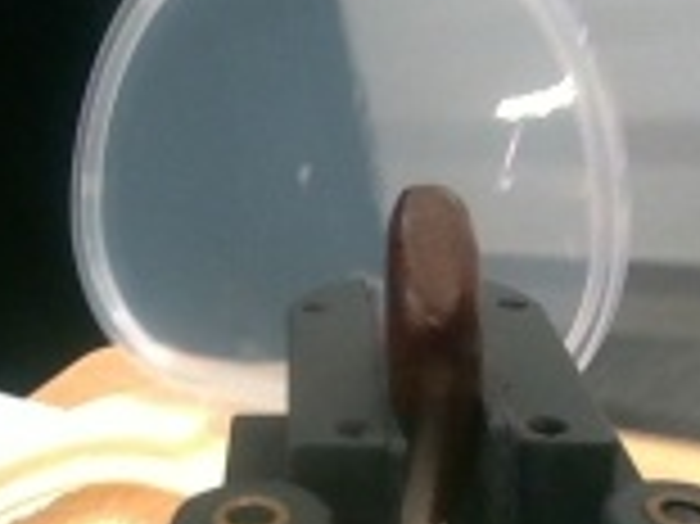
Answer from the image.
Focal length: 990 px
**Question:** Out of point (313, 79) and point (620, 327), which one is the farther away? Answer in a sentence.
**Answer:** That's point (620, 327).

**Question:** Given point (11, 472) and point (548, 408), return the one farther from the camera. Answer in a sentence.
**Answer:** Point (11, 472) is deeper.

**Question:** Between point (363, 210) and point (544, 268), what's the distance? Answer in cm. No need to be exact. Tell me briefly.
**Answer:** Close to 5cm.

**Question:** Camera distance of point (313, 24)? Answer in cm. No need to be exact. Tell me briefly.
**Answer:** Approximately 24cm.

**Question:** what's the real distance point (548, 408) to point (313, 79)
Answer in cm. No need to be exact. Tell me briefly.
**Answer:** Approximately 17cm.

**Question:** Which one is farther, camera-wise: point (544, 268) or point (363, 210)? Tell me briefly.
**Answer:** Looks like point (363, 210).

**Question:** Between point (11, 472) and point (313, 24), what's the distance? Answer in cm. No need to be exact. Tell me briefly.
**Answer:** Around 15cm.

